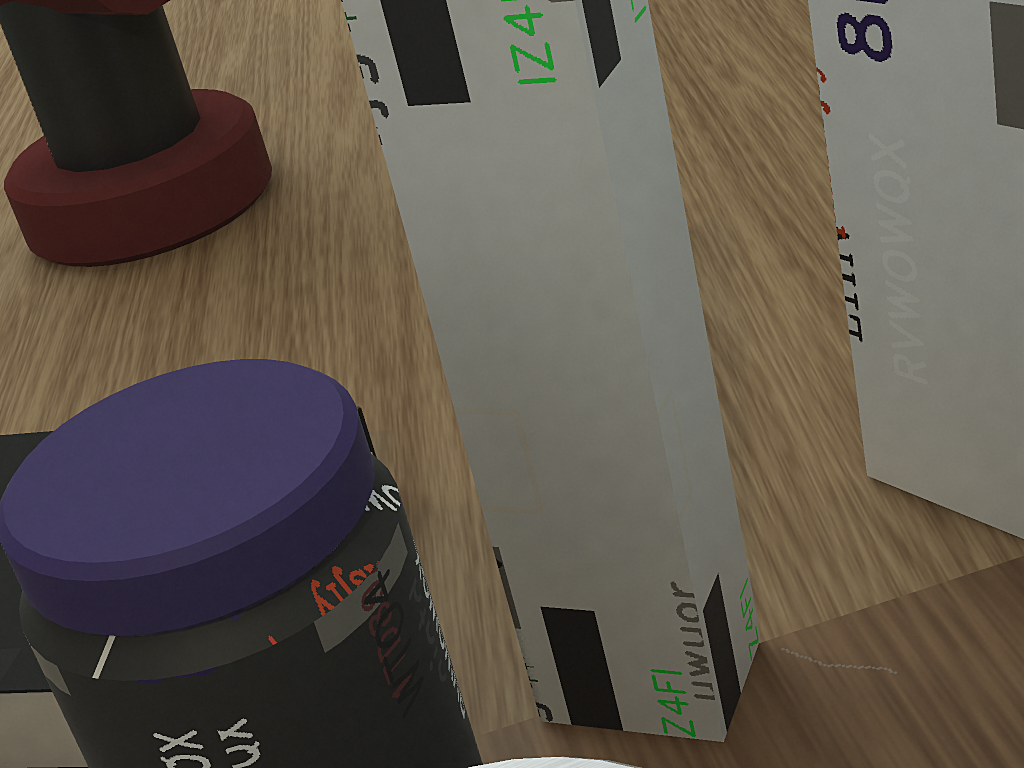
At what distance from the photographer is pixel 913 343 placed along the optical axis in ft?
1.318

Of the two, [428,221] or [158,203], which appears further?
[158,203]

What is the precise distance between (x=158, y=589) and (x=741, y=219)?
383 millimetres

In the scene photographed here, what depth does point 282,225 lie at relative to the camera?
0.678 m

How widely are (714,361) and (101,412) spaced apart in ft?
0.861

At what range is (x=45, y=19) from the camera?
646 mm

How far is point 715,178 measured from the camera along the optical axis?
0.626m

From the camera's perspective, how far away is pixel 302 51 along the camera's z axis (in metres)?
0.874

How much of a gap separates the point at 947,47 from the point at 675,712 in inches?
6.28

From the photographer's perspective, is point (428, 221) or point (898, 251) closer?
point (428, 221)

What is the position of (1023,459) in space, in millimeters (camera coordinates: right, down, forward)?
(124, 18, 392)

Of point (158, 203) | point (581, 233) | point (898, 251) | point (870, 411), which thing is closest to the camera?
point (581, 233)

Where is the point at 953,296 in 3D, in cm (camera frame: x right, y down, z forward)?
(10.5, -2.1, 38.3)

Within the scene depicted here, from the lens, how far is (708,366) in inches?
13.88

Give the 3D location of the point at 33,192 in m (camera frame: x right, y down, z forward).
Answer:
(-0.200, -0.080, 0.675)

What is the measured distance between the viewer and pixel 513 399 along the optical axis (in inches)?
13.15

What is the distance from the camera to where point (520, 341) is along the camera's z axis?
0.325 metres

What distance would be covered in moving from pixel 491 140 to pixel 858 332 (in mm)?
151

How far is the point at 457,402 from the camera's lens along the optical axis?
34.0 cm

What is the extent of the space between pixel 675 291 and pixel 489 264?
41 mm

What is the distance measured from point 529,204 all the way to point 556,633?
0.111m

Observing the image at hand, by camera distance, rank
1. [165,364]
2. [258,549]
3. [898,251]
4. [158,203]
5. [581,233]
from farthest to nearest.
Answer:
[158,203]
[165,364]
[898,251]
[581,233]
[258,549]

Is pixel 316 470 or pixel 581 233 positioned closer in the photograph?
pixel 316 470
